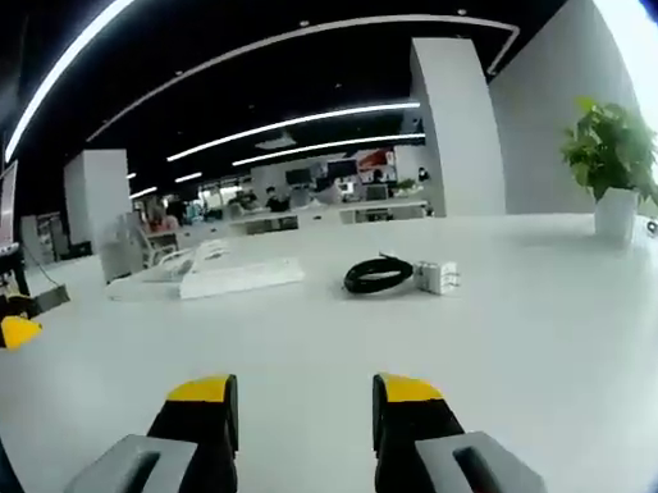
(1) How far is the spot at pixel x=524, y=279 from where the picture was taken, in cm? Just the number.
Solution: 30.0
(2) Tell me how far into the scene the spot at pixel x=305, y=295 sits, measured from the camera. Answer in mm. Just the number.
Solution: 367
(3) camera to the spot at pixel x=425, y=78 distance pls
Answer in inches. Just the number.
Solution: 93.4
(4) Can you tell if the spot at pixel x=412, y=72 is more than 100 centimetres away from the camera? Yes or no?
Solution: yes
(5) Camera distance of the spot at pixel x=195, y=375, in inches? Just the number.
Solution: 7.3
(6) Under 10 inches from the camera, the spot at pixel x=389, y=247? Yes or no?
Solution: no
